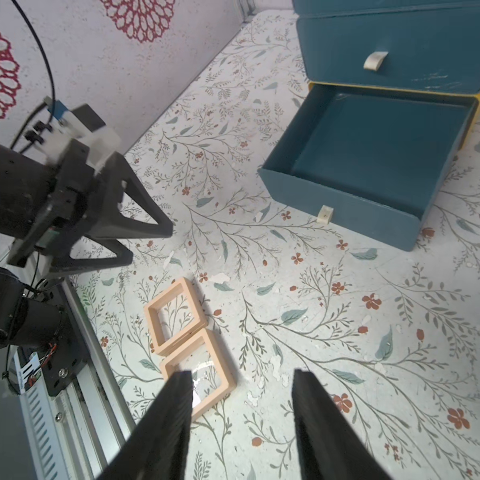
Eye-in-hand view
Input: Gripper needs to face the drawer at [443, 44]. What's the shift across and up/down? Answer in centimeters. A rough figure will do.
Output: right 18cm and up 12cm
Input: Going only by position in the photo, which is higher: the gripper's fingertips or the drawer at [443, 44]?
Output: the drawer at [443, 44]
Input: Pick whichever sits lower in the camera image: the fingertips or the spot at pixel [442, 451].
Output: the spot at pixel [442, 451]
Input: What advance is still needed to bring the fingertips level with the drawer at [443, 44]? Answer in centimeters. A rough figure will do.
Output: approx. 22cm
